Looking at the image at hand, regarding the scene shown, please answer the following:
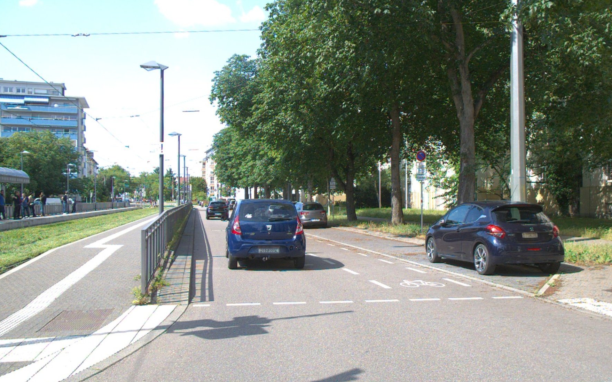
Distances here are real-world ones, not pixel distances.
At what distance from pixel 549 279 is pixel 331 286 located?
163 inches

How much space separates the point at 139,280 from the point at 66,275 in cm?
154

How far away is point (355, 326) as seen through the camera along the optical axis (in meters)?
6.71

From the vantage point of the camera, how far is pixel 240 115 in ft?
105

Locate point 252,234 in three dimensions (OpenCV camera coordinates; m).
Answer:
(-1.10, 0.84, 11.55)

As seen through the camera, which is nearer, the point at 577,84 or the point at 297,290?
the point at 297,290

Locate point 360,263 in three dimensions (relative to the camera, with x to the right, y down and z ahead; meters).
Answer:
(1.32, 1.68, 13.65)

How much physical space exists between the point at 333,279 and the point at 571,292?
4.12 metres

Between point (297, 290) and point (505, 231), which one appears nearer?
point (297, 290)

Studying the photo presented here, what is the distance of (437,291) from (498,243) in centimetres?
260

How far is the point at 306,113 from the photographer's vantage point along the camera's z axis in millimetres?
27610

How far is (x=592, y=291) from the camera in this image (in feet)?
29.9

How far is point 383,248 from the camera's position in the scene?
17.9 metres

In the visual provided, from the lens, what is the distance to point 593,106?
68.4ft

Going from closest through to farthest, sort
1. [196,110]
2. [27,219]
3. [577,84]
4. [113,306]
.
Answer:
1. [113,306]
2. [577,84]
3. [27,219]
4. [196,110]

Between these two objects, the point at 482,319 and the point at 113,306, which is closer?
the point at 482,319

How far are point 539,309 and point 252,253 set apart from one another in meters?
5.82

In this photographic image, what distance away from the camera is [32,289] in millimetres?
8795

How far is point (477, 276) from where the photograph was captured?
1103cm

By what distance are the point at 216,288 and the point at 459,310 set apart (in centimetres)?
401

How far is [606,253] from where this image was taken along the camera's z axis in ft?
43.7

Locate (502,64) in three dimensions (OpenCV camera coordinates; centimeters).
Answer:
(720, -441, 2050)

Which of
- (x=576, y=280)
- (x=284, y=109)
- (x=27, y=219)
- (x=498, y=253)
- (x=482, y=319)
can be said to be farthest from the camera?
(x=27, y=219)
